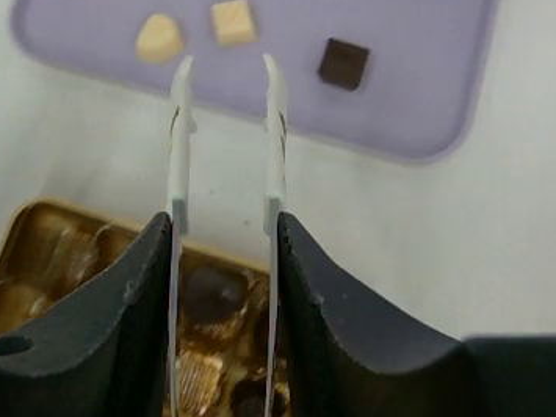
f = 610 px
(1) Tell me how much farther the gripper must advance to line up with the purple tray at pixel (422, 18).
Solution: 9.5 in
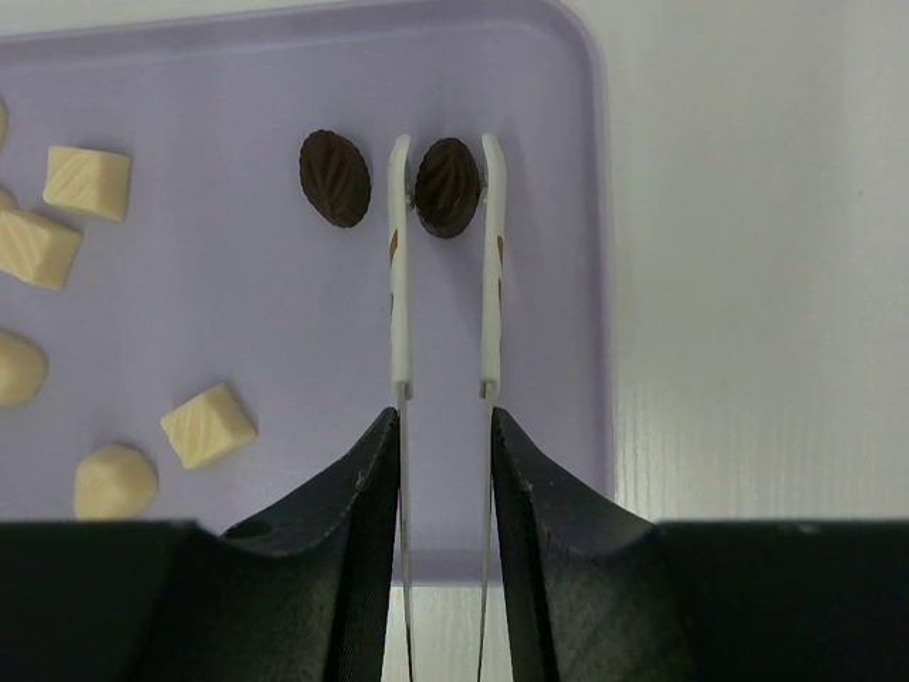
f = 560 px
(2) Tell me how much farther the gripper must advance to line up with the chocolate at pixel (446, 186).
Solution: 3.4 in
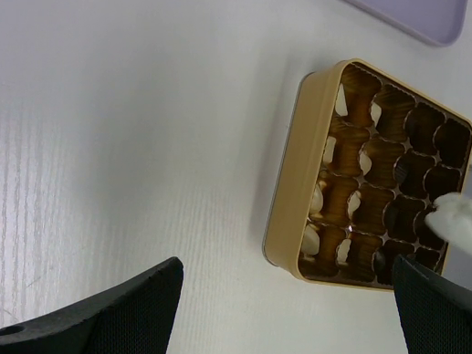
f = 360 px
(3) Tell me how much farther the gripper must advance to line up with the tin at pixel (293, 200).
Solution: 4.5 in
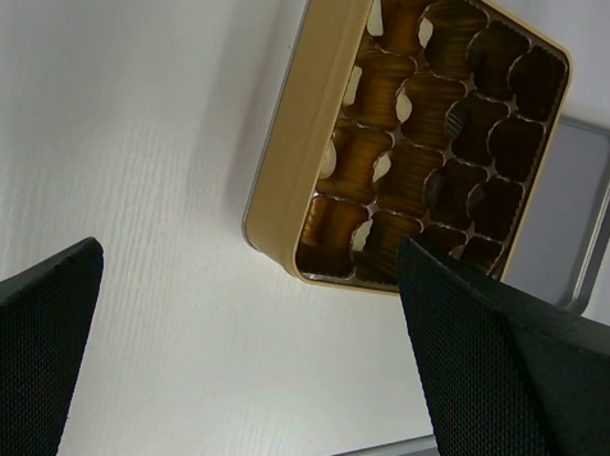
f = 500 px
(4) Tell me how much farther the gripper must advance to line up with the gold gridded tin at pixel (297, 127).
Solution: 4.7 in
